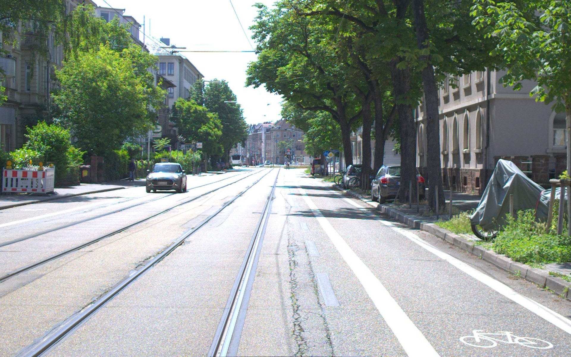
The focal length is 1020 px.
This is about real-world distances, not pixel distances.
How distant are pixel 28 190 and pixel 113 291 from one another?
30.7 metres

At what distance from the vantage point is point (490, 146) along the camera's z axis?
43.3 metres

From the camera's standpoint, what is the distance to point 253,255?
55.3 ft

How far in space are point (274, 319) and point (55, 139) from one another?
44687mm

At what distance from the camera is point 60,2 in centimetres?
4348

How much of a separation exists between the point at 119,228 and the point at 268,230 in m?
3.32

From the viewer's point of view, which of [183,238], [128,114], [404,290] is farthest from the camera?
[128,114]

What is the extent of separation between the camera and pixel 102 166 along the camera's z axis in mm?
63296

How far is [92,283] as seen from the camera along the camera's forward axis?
1266 centimetres

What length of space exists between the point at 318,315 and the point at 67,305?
2.65 metres

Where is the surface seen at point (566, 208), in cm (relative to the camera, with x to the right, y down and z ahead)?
(455, 55, 1640)

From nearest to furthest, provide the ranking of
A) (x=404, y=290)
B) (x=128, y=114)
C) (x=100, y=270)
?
(x=404, y=290) < (x=100, y=270) < (x=128, y=114)

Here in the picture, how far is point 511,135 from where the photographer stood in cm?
4082

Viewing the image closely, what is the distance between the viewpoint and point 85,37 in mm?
45322

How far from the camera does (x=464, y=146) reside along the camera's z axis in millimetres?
50677

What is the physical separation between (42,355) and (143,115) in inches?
2510

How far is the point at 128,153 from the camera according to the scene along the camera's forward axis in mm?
68040

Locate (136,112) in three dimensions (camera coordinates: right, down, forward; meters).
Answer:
(-9.86, -4.17, 68.10)

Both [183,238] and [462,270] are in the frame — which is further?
[183,238]

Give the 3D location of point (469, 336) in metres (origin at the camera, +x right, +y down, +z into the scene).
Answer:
(1.68, 1.46, 9.24)

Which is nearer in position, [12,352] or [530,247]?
[12,352]

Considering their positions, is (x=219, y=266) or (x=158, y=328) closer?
(x=158, y=328)

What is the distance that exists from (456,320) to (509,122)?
31758mm
